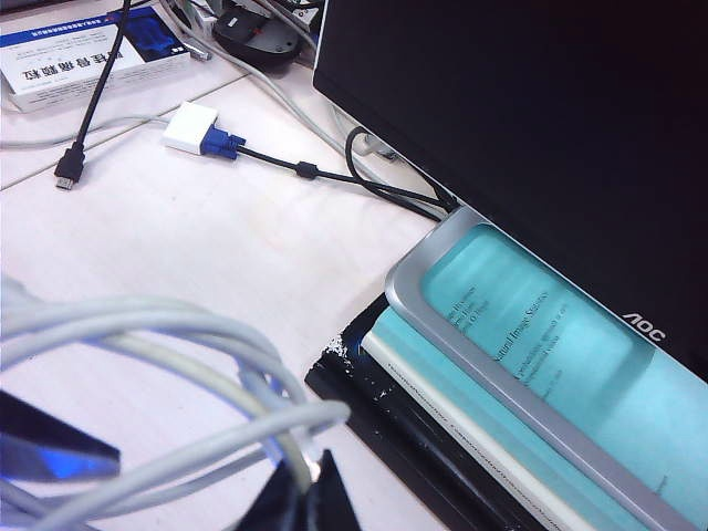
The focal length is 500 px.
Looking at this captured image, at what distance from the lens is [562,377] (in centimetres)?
36.6

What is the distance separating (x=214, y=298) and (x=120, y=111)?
254 mm

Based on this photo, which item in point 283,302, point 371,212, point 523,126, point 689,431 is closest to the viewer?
point 523,126

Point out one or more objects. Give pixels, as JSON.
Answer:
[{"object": "cable", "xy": [167, 325]}]

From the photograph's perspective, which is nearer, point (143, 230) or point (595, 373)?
point (595, 373)

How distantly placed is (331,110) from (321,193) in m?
0.133

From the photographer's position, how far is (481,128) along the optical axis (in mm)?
288

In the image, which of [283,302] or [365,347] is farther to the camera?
[283,302]

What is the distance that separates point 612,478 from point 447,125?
0.819 feet

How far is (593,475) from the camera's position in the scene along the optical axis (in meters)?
0.329

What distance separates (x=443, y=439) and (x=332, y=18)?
0.990ft

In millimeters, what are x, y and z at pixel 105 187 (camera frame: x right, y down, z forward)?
(-248, -74, 492)

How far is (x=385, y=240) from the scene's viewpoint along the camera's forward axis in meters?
0.532

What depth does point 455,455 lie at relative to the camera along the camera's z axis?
0.373m

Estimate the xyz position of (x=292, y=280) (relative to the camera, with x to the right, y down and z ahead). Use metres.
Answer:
(-0.065, 0.016, 0.481)

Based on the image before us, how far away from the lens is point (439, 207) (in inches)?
22.04

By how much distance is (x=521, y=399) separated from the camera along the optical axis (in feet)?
1.129

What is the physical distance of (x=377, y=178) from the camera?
575 millimetres
